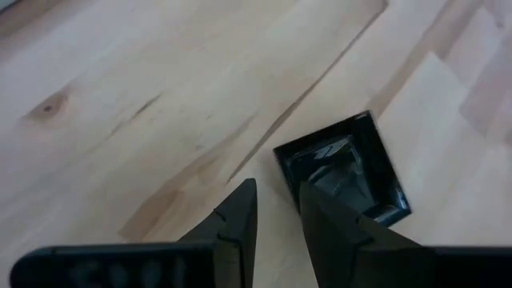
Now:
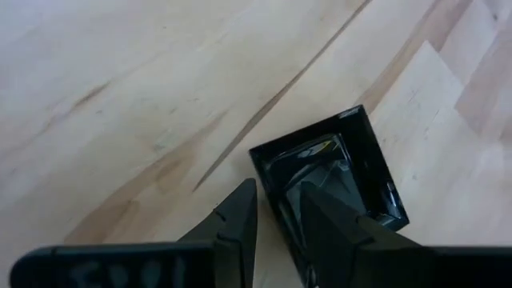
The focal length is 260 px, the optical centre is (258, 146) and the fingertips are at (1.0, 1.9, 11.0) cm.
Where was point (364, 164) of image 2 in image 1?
[372, 163]
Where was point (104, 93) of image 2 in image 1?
[155, 103]
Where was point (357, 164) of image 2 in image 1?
[366, 162]
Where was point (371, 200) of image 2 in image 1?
[377, 192]
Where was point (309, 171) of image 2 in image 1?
[327, 168]
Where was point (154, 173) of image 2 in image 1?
[195, 168]
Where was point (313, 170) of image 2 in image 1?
[330, 167]
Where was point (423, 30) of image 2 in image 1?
[427, 41]
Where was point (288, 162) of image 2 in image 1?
[307, 159]
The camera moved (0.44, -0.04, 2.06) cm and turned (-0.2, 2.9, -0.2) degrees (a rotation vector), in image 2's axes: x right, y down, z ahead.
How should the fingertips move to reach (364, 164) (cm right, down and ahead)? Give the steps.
Same point in image 1: (372, 163)
Lens distortion: small
Without the rotation = (372, 163) rotated by (0.2, -2.9, 0.2) degrees = (357, 162)
Parallax in x = 357 − 364 = -7 px, too small to triangulate
Estimated depth ≈ 11.5 cm
Right of the camera = (x − centre x) × depth ÷ focal length = (364 − 258) × 11.5 ÷ 260 = 4.7 cm
Down from the camera = (y − centre y) × depth ÷ focal length = (164 − 146) × 11.5 ÷ 260 = 0.8 cm
From the fingertips = (right, down, depth) − fingertips = (4.7, 0.8, 11.5) − (1.0, 1.9, 11.0) = (3.7, -1.1, 0.5) cm
Would the fingertips close on that exact spot? maybe
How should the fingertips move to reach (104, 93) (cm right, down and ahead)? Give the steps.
Same point in image 1: (155, 103)
Lens distortion: small
Without the rotation = (155, 103) rotated by (0.2, -2.9, 0.2) degrees = (140, 101)
Parallax in x = 140 − 104 = 36 px
Pixels from centre = 140 − 258 = -118 px
Depth = (focal length × move right − pixels from centre × move ahead) ÷ parallax = (260 × 0.44 − (-118) × 2.06) ÷ 36 = (114.4 − (-243.08)) ÷ 36 = 357.48 ÷ 36 = 9.9 cm
Right of the camera = (x − centre x) × depth ÷ focal length = (104 − 258) × 9.9 ÷ 260 = -5.9 cm
Down from the camera = (y − centre y) × depth ÷ focal length = (93 − 146) × 9.9 ÷ 260 = -2.0 cm
From the fingertips = (right, down, depth) − fingertips = (-5.9, -2.0, 9.9) − (1.0, 1.9, 11.0) = (-6.9, -3.9, -1.1) cm
Would the fingertips close on that exact spot? no
